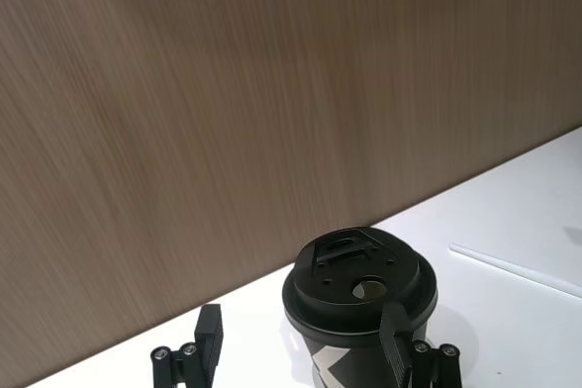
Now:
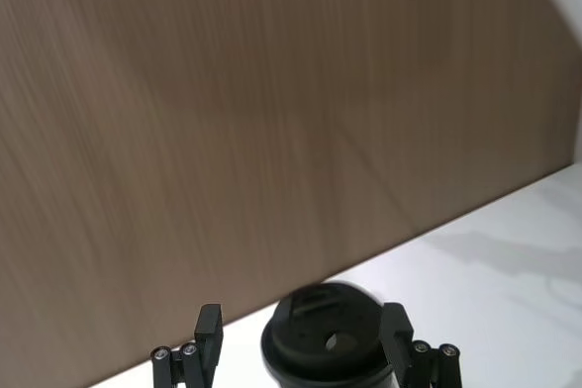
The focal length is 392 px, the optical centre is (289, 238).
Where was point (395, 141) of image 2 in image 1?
[428, 78]
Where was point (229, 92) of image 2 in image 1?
[242, 25]
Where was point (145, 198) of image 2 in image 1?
[159, 147]
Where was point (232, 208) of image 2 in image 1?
[251, 156]
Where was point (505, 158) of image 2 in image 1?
[553, 96]
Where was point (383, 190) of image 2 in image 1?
[415, 135]
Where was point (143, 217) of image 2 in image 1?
[157, 167]
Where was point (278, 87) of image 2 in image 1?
[296, 18]
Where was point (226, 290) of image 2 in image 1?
[248, 245]
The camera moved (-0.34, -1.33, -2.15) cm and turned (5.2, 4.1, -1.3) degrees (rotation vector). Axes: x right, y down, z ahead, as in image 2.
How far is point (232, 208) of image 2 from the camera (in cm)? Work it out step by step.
In image 1: (251, 156)
Lens distortion: small
With the camera's turn undone = (251, 156) rotated by (-5.2, -4.1, 1.3) degrees = (225, 191)
Disparity in y = 191 − 208 = -17 px
Pixels from centre = 191 − 238 = -47 px
Depth = (focal length × move down − pixels from centre × move ahead) ÷ disparity = (392 × (-1.33) − (-47) × (-2.15)) ÷ (-17) = (-521.36 − 101.05) ÷ (-17) = -622.41 ÷ (-17) = 36.6 cm
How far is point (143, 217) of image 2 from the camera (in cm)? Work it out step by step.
In image 1: (157, 167)
Lens distortion: small
With the camera's turn undone = (157, 167) rotated by (-5.2, -4.1, 1.3) degrees = (128, 199)
Disparity in y = 199 − 217 = -18 px
Pixels from centre = 199 − 238 = -39 px
Depth = (focal length × move down − pixels from centre × move ahead) ÷ disparity = (392 × (-1.33) − (-39) × (-2.15)) ÷ (-18) = (-521.36 − 83.85) ÷ (-18) = -605.21 ÷ (-18) = 33.6 cm
